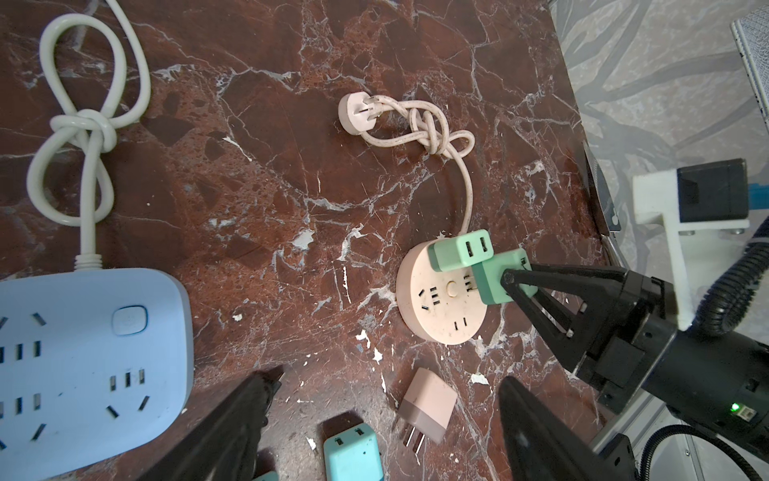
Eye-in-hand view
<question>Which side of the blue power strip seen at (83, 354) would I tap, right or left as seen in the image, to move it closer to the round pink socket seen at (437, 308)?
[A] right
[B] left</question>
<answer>B</answer>
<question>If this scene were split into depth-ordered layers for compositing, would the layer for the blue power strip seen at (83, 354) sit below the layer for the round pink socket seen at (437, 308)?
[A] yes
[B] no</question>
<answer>B</answer>
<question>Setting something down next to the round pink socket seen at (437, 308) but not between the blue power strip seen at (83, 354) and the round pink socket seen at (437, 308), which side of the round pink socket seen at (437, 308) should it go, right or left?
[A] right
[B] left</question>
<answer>A</answer>
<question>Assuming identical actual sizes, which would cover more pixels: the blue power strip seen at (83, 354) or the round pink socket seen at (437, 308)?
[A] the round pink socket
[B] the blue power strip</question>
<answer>B</answer>
